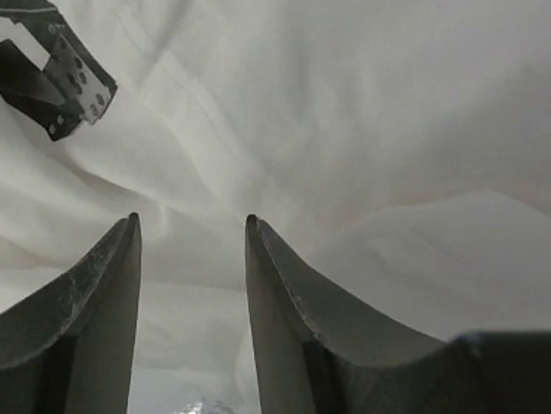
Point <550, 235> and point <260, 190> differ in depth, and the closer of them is point <550, 235>.
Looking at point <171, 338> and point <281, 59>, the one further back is point <171, 338>.
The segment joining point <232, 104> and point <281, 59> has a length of 0.9 inches.
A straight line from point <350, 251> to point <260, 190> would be 1.4 inches long.
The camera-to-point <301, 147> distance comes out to 7.3 inches.
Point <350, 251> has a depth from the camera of 7.5 inches.
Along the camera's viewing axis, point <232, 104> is 7.3 inches out.
